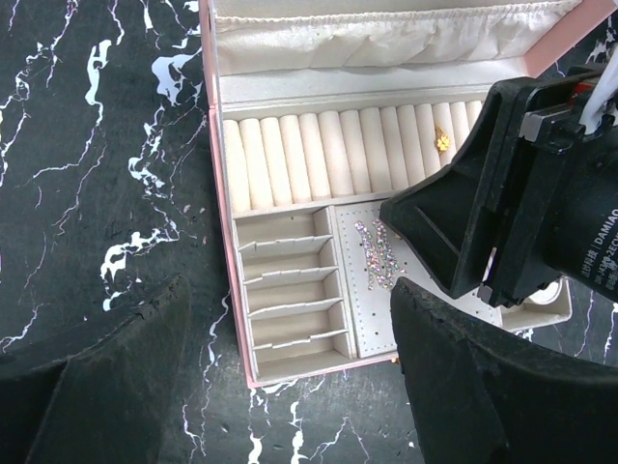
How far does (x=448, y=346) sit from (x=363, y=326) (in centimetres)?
17.0

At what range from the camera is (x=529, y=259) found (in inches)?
6.70

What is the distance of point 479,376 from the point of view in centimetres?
7.9

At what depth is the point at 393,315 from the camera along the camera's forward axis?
0.486 ft

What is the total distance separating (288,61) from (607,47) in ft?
1.179

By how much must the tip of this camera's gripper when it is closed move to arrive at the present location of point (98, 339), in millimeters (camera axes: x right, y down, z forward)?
(-37, 3, -64)

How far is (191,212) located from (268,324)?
0.114 metres

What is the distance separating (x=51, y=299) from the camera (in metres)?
0.295

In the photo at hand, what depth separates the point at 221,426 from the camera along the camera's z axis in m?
0.317

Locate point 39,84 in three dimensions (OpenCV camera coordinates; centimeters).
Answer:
(-20.0, -10.9, 30.2)

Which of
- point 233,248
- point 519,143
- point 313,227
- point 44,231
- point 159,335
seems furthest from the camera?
point 44,231

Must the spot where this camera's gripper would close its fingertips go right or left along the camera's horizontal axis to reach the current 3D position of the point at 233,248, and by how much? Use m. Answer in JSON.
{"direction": "left", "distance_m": 0.038}

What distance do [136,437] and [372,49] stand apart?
23.0 cm

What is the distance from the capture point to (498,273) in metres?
0.182

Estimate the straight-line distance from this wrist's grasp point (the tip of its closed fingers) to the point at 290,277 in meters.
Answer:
0.111

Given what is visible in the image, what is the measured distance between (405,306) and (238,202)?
153 millimetres

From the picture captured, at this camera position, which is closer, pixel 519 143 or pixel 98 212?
pixel 519 143

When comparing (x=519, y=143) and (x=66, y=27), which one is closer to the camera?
(x=519, y=143)

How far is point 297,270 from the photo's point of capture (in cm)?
25.4

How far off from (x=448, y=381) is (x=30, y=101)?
339 millimetres

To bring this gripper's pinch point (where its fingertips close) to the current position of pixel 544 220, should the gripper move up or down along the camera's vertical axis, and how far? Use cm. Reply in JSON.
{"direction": "up", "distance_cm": 2.3}

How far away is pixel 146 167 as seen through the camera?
31.5 centimetres

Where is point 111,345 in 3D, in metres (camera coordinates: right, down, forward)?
(-0.041, 0.024, 0.085)

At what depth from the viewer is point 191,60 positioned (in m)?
0.328

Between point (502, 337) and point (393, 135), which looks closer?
point (502, 337)

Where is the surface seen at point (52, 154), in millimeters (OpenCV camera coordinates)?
(-190, -58, 301)

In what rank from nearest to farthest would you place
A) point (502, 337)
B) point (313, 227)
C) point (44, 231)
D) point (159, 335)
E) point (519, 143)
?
point (502, 337) → point (159, 335) → point (519, 143) → point (313, 227) → point (44, 231)
